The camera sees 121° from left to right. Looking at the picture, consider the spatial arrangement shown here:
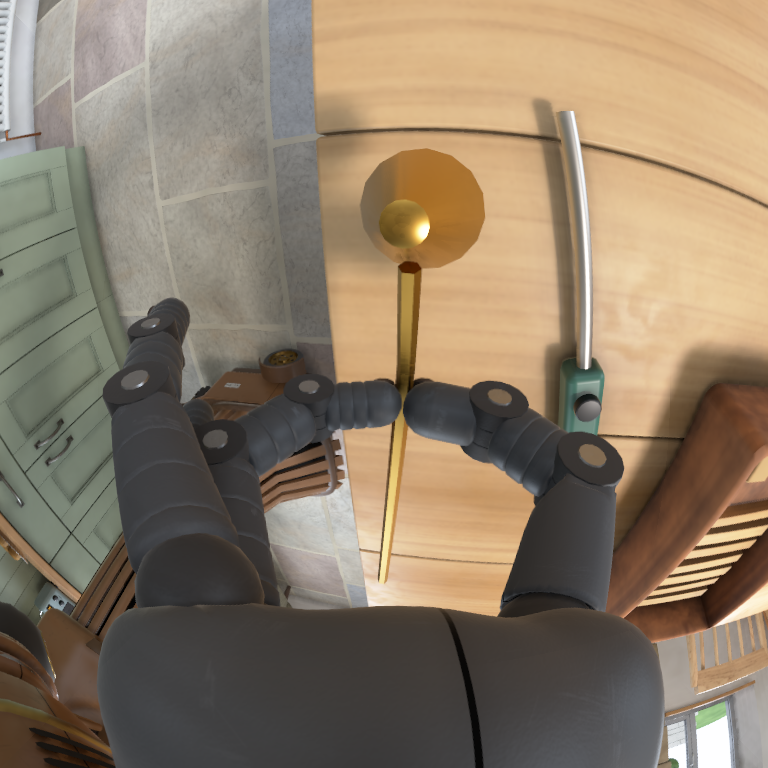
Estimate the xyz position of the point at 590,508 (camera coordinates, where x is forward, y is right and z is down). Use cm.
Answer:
(7.1, 4.7, 2.9)

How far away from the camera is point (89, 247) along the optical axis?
985mm

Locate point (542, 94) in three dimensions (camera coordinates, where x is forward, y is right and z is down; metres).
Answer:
(0.121, 0.074, -0.135)

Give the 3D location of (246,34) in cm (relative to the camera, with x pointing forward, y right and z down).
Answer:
(60.8, -37.1, -94.3)

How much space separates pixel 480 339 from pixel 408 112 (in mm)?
127

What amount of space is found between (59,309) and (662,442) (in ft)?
4.841

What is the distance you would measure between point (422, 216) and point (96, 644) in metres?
0.779

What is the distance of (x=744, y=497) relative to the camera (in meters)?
0.213

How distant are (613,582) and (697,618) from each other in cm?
22.6

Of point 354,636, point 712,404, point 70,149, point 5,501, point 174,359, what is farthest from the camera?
point 70,149

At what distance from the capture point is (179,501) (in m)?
0.045

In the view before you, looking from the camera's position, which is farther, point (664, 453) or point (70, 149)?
point (70, 149)

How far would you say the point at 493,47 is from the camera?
11.2cm

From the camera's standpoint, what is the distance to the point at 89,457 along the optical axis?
1.039m

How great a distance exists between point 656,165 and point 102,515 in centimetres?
169.1

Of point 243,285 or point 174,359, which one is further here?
point 243,285

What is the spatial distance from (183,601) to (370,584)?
415 mm

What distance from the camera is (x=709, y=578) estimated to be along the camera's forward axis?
274 millimetres

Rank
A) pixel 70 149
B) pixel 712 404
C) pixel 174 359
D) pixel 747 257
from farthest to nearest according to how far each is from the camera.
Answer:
pixel 70 149
pixel 712 404
pixel 747 257
pixel 174 359

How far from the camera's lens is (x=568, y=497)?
0.075 metres

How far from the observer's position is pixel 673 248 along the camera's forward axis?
0.144 meters

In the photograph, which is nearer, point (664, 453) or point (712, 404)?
point (712, 404)

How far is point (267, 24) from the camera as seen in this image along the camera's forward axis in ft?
1.937
